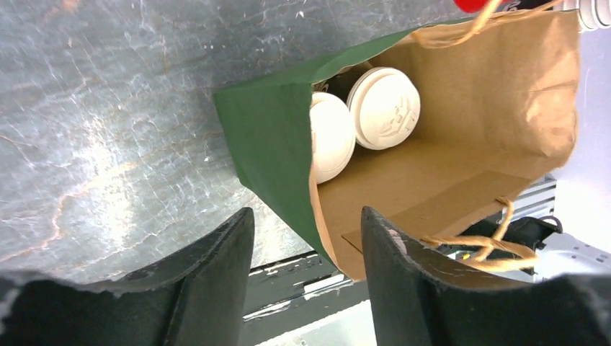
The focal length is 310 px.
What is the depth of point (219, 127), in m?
0.38
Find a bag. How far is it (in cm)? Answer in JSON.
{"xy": [493, 76], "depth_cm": 27.0}
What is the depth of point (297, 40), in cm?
40.5
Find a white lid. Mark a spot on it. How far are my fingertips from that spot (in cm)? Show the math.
Where the fingertips would meet: pixel (306, 213), depth ≈ 14.9 cm
White lid: pixel (331, 122), depth ≈ 28.9 cm
Forward = object depth - fingertip depth = 28.9 - 14.9 = 14.0 cm
Right of the fingertips ≈ 2.2 cm
Down from the fingertips ≈ -6.6 cm
Distance = sqrt(forward^2 + right^2 + down^2) = sqrt(14.0^2 + 2.2^2 + (-6.6)^2) = 15.6 cm
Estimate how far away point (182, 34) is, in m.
0.35
